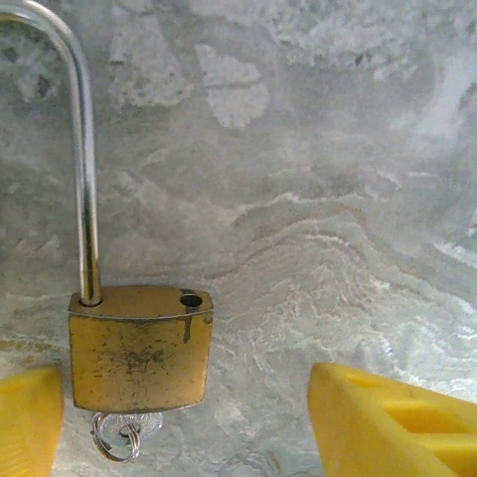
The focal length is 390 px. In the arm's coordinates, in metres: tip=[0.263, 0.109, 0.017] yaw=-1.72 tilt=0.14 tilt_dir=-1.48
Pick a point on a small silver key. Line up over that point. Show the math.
Small silver key: at (123, 428)
Going straight down, the gripper lands at: (186, 385)
Gap right in the image ≈ -0.017 m
Gap up in the image ≈ -0.017 m
Image right, in the arm's axes = (cos(yaw), sin(yaw)) = (cos(-1.72), sin(-1.72)) = (-0.149, -0.989)
Image up, in the arm's axes = (-sin(yaw), cos(yaw)) = (0.989, -0.149)
Move = gap right × image right + gap up × image up = -0.017 × (-0.149, -0.989) + (-0.017) × (0.989, -0.149) = (-0.014, 0.019) m
Target = tip + move = (0.263, 0.109) + (-0.014, 0.019) = (0.249, 0.128) m
Distance to move = √((-0.014)² + 0.019²) = 0.024 m
Lined up before moving (within 0.02 m)? 0.024 ≥ 0.02, so no
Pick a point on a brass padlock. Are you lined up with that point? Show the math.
Brass padlock: at (139, 348)
Going straight down, the gripper lands at: (186, 385)
Gap right in the image ≈ -0.011 m
Gap up in the image ≈ 0.018 m
Image right, in the arm's axes = (cos(yaw), sin(yaw)) = (cos(-1.72), sin(-1.72)) = (-0.149, -0.989)
Image up, in the arm's axes = (-sin(yaw), cos(yaw)) = (0.989, -0.149)
Move = gap right × image right + gap up × image up = -0.011 × (-0.149, -0.989) + 0.018 × (0.989, -0.149) = (0.019, 0.008) m
Target = tip + move = (0.263, 0.109) + (0.019, 0.008) = (0.282, 0.117) m
Distance to move = √(0.019² + 0.008²) = 0.021 m
Lined up (within 0.02 m)? 0.021 ≥ 0.02, so no
